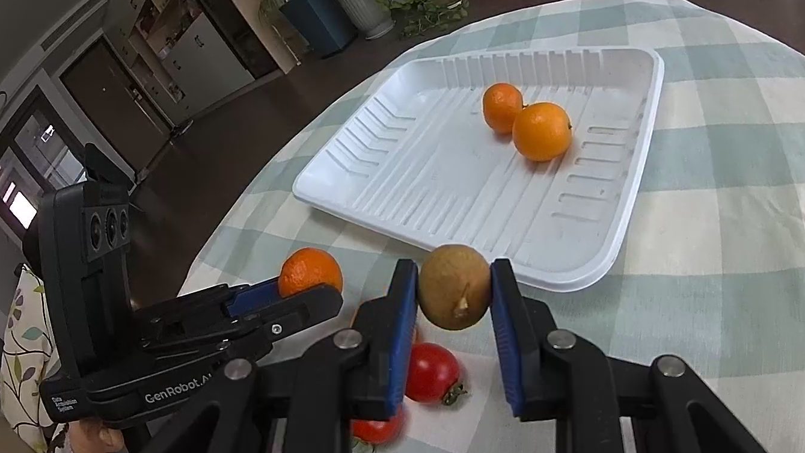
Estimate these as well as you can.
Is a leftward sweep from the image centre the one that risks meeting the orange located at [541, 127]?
no
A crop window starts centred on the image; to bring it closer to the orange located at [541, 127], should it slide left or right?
right
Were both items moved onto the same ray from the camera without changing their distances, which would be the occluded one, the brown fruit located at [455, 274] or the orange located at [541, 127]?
the orange
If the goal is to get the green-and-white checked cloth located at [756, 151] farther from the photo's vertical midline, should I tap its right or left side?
left
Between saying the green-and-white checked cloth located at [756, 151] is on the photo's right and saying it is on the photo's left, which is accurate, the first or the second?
the first
